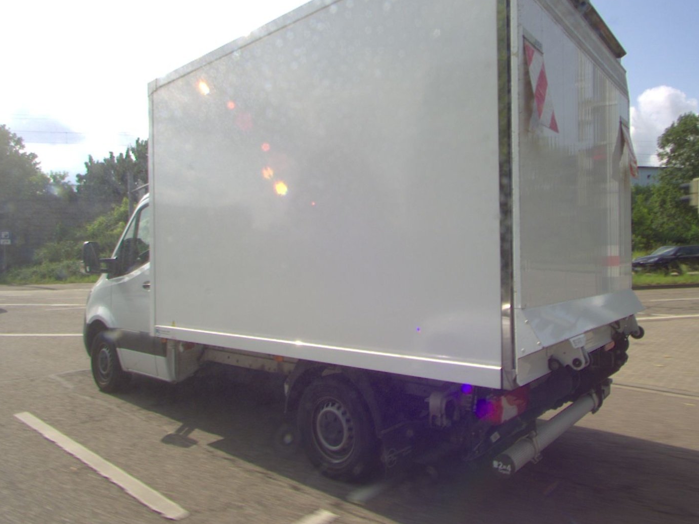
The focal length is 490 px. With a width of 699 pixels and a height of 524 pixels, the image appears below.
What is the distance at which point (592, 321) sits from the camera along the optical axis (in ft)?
11.7

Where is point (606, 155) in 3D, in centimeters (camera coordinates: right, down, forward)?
(216, -85, 409)

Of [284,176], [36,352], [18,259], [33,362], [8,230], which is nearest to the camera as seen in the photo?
[284,176]

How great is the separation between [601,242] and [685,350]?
6.17 meters

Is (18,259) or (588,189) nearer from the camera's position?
(588,189)

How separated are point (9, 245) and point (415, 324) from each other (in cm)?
4674

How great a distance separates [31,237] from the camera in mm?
40711

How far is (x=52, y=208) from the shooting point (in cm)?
4097

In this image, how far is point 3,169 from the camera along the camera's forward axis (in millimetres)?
71448

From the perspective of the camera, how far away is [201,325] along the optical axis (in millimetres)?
3944

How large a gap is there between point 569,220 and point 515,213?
36.9 inches

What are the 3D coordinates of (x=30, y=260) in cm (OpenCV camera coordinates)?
(-2375, -9, 3755)

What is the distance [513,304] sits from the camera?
2738 mm

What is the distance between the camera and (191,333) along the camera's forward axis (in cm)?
406

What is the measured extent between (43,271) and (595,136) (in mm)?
38264

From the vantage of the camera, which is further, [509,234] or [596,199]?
[596,199]

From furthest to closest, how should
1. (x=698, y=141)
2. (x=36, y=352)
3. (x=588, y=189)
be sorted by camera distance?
(x=698, y=141) > (x=36, y=352) > (x=588, y=189)

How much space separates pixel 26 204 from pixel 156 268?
43.8m

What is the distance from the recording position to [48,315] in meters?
14.3

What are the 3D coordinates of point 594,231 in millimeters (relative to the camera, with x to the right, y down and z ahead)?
(1968, -240, 3909)

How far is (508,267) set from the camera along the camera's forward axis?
2.70 m

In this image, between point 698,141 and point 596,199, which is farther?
point 698,141

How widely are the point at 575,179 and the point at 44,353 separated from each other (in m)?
8.89
